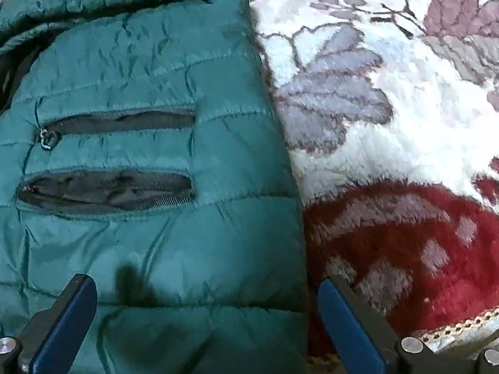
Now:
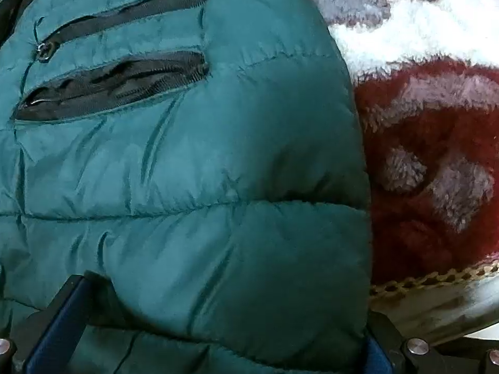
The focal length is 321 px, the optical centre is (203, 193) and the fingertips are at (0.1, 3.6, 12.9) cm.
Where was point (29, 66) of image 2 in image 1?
[31, 149]
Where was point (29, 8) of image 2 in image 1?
[28, 79]
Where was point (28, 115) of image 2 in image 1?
[32, 200]
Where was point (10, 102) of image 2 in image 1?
[12, 180]
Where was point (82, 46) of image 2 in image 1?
[84, 145]
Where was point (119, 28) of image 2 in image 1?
[119, 136]
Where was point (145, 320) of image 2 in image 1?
out of view
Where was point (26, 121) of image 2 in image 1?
[30, 205]
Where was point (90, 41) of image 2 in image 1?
[92, 142]
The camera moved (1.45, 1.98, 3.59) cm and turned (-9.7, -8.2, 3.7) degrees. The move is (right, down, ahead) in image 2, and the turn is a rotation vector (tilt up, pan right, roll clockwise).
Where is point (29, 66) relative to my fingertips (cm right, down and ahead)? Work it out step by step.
Same point in image 1: (31, 149)
Lens distortion: too large to triangulate
Depth by eye ≈ 15.7 cm
Right of the camera ≈ -10.1 cm
Down from the camera ≈ -7.4 cm
Offset = (right, down, depth) - fingertips = (-10.1, -7.4, 15.7) - (0.1, 3.6, 12.9) = (-10.2, -11.0, 2.8) cm
Between the fingers? no
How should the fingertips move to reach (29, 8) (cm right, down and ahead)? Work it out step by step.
Same point in image 1: (28, 79)
Lens distortion: too large to triangulate
Depth by eye ≈ 19.8 cm
Right of the camera ≈ -14.0 cm
Down from the camera ≈ -15.0 cm
Offset = (right, down, depth) - fingertips = (-14.0, -15.0, 19.8) - (0.1, 3.6, 12.9) = (-14.1, -18.6, 6.9) cm
Between the fingers? no
